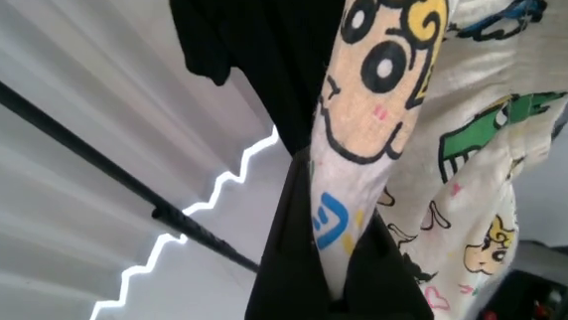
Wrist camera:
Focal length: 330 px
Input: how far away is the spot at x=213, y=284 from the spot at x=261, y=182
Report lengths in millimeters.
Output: About 464 mm apart.
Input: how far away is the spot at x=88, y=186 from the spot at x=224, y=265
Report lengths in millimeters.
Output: About 583 mm apart.
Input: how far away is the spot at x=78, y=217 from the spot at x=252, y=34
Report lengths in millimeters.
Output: About 835 mm apart.
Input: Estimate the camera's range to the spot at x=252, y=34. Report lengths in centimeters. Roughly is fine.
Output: 64 cm from the camera.
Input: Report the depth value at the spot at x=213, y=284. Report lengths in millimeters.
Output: It's 1268 mm away.
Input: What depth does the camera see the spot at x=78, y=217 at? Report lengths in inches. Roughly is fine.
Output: Approximately 41 in.
